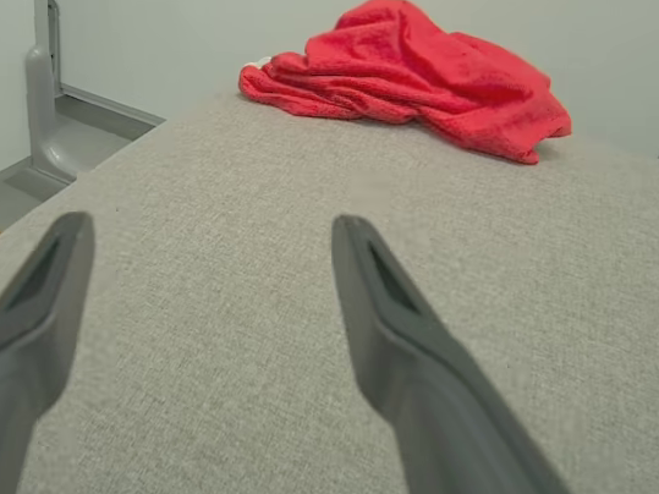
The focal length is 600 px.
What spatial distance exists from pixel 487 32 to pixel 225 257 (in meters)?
0.63

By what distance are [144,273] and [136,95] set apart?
0.83 meters

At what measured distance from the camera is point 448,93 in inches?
18.56

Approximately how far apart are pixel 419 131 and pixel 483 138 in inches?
1.86

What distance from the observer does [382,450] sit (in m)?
0.24

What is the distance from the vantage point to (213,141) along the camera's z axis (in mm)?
410

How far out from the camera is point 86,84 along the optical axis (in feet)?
3.41

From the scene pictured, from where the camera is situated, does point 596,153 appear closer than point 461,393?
No

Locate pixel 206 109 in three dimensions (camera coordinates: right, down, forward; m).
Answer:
(-0.097, -0.110, 0.466)

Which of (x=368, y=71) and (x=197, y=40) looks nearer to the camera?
(x=368, y=71)

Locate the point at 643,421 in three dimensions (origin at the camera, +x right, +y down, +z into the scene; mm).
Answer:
(124, 70, 278)

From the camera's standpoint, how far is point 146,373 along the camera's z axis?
0.24m

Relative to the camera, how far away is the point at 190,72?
3.166 feet

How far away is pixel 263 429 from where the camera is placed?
0.773 feet

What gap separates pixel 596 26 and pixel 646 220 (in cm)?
45.8

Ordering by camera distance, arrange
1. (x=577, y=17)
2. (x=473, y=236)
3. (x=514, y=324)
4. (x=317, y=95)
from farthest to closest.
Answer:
1. (x=577, y=17)
2. (x=317, y=95)
3. (x=473, y=236)
4. (x=514, y=324)

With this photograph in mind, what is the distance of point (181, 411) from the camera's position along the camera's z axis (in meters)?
0.23

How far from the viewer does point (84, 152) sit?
1.00 metres

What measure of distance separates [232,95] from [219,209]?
195mm

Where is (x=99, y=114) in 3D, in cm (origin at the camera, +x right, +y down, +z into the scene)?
(-42.7, -25.0, 105.6)

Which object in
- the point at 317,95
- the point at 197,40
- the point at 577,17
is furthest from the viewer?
the point at 197,40

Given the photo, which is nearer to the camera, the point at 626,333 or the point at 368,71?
the point at 626,333

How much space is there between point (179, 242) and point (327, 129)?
18.1cm
